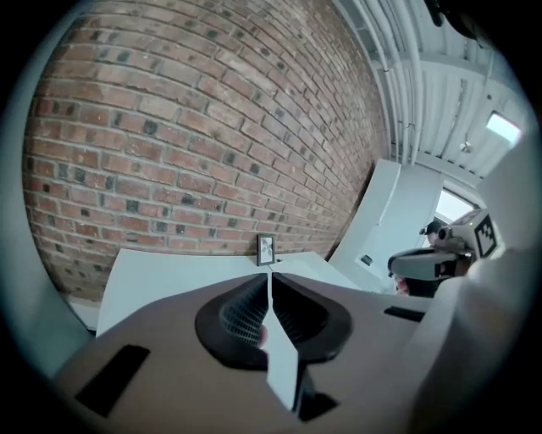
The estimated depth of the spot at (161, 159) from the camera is 11.1 inches.
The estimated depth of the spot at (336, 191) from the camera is 36.1 inches.
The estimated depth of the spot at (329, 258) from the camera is 61.5 inches.
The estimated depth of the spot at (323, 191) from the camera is 31.7 inches.
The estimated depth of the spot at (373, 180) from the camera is 45.4 inches.
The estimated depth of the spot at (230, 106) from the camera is 12.5 inches.
